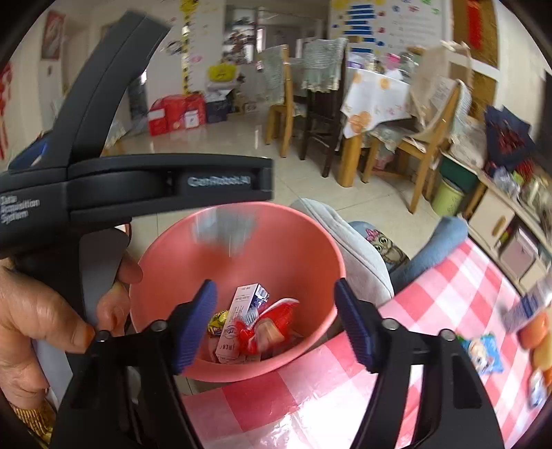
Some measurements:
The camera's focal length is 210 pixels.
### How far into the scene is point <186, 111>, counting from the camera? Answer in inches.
About 89.2in

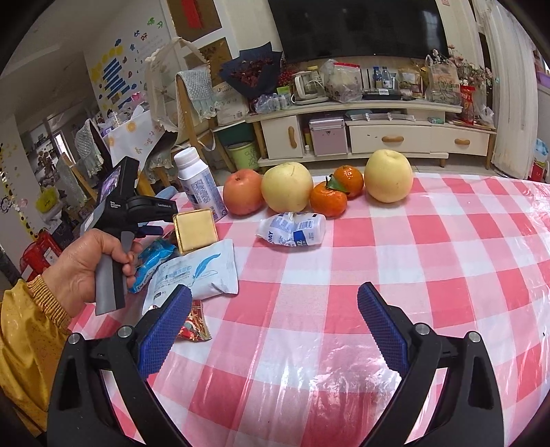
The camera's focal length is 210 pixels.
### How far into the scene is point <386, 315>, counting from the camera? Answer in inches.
About 3.1in

